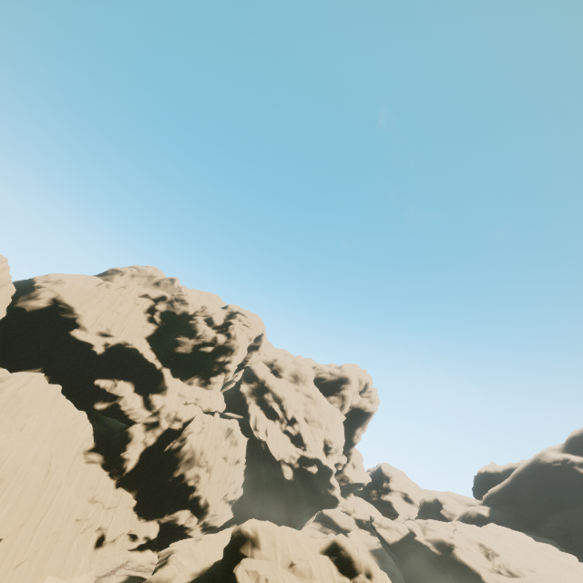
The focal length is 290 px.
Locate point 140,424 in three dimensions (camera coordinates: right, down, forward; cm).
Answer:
(-2074, 1823, 4009)

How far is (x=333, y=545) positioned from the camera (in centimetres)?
2336

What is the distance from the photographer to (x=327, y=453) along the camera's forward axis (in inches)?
2606

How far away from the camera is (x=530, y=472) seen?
228 feet

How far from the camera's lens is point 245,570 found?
19078 millimetres

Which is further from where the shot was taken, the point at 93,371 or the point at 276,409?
the point at 276,409

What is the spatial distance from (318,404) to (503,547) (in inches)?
1543

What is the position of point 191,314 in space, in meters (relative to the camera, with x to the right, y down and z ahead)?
(-19.55, 4.55, 57.12)

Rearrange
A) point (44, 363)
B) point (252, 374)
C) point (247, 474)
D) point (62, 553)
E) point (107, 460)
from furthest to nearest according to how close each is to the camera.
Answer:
point (252, 374)
point (247, 474)
point (44, 363)
point (107, 460)
point (62, 553)

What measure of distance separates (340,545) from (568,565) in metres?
50.2

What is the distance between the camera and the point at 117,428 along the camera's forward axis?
139ft

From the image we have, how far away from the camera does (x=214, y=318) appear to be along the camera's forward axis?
2190 inches

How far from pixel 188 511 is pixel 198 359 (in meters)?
21.2

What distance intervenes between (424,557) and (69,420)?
55892 mm

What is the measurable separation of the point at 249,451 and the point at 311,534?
3951 cm

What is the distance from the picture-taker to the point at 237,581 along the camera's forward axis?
60.3ft

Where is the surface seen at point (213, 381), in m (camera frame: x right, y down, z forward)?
(-13.47, 15.52, 50.41)

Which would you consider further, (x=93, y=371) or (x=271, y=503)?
(x=271, y=503)

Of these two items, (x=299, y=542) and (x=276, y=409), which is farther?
(x=276, y=409)

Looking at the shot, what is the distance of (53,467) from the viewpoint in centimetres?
2567

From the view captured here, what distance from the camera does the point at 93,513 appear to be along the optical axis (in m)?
30.8

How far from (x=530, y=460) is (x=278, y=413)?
6388 centimetres

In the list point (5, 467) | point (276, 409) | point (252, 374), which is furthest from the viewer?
point (252, 374)
